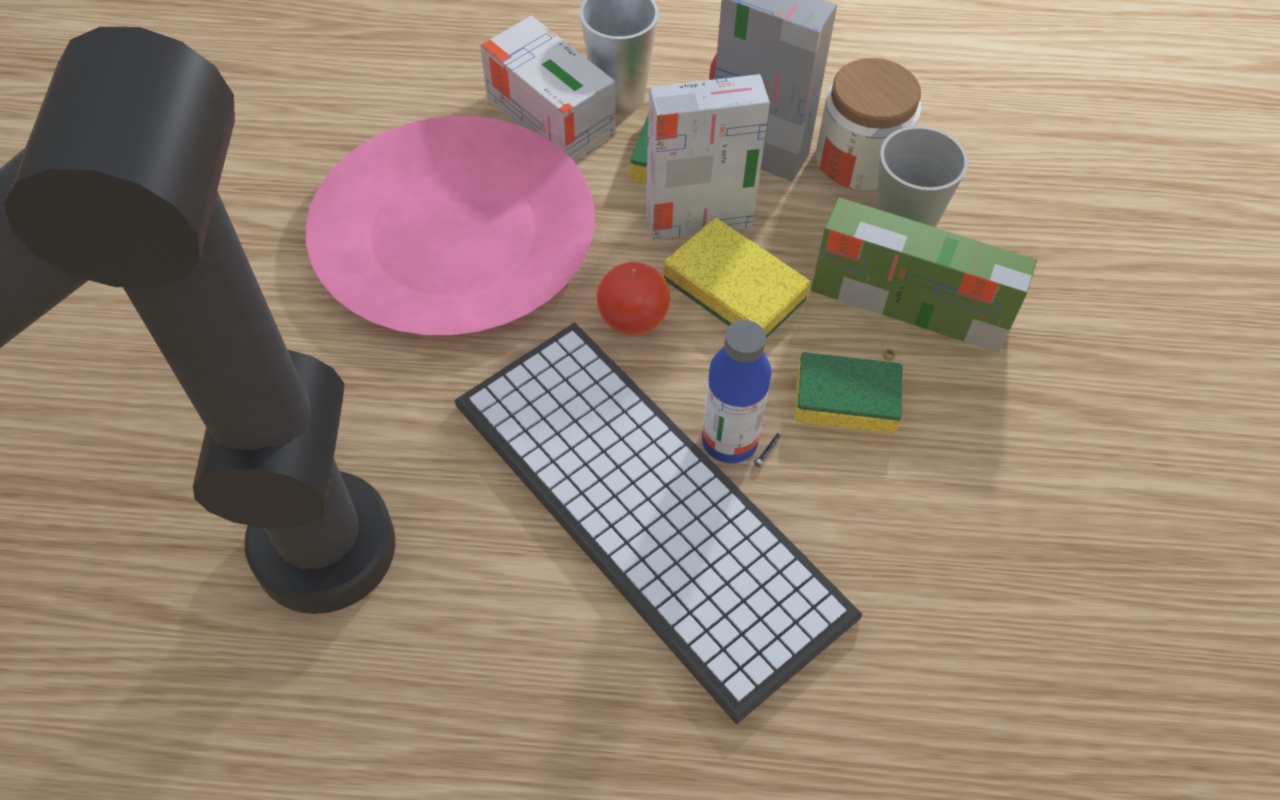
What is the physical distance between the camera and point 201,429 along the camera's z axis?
1002 millimetres

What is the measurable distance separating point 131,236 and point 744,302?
1.959ft

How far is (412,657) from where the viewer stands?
89.7 centimetres

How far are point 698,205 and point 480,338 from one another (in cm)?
23.4

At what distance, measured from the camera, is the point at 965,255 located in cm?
100.1

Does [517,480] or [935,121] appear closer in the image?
[517,480]

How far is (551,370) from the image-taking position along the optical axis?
1.018m

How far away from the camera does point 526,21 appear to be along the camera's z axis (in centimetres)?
117.6

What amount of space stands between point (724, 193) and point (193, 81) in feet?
1.942

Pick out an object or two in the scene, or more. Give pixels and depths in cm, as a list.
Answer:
- cup [624, 51]: 112.9 cm
- box [549, 88]: 112.5 cm

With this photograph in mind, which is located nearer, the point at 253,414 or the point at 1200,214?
the point at 253,414

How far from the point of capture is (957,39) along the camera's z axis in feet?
4.190

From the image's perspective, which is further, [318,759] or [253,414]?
[318,759]

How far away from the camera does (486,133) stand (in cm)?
116.9

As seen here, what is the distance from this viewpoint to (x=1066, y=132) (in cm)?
120.4

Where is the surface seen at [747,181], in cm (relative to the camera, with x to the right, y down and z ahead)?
(9.7, -19.8, 107.3)

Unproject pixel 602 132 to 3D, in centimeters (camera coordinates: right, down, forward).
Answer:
(-3.7, -26.5, 117.3)

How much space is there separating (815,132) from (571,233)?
28.5 centimetres
